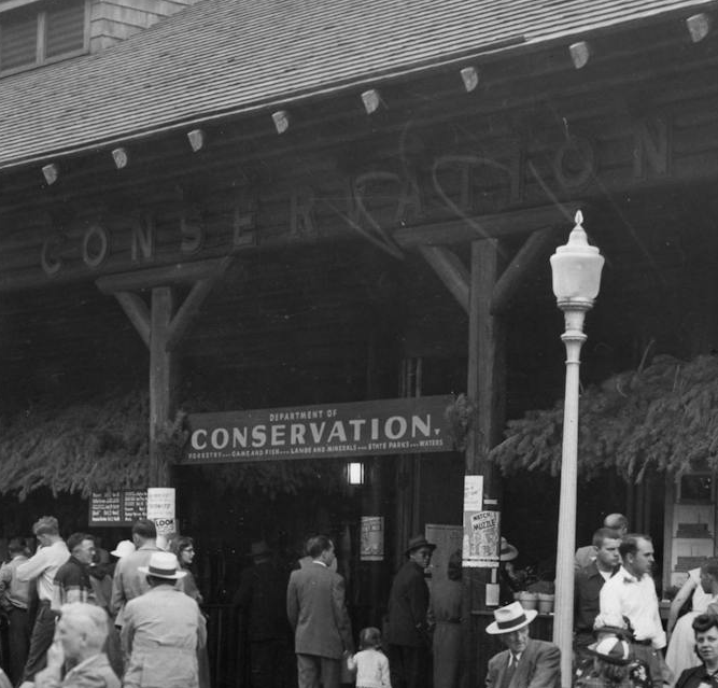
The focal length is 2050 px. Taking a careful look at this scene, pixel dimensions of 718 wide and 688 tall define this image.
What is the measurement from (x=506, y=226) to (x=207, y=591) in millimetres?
6322

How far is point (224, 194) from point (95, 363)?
5.25 meters

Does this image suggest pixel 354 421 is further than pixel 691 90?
Yes

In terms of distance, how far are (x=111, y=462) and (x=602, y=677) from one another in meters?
10.2

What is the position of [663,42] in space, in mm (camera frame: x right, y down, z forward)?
(2054, -2032, 13821)

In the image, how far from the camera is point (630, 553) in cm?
1281

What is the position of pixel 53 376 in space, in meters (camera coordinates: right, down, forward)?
(-3.44, 0.36, 23.12)

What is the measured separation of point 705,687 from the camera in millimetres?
10995

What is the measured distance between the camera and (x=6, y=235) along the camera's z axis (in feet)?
67.7

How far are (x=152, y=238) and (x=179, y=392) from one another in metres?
1.65

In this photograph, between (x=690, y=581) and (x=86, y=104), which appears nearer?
(x=690, y=581)

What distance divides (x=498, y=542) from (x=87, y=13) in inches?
424

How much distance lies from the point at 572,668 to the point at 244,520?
867 centimetres

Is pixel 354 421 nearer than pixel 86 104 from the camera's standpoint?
Yes

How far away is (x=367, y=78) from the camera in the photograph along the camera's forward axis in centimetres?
1558

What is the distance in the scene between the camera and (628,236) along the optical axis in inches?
650

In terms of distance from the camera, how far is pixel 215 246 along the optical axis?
18273 millimetres

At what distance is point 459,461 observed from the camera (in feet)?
64.0

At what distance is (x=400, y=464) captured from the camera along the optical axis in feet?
66.1

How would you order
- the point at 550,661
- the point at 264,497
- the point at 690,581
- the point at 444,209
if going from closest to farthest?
the point at 550,661, the point at 690,581, the point at 444,209, the point at 264,497

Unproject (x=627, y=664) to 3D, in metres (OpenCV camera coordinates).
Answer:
(1.39, 1.67, 10.59)

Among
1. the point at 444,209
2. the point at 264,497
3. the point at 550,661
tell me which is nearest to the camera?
the point at 550,661

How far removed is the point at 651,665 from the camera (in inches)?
451
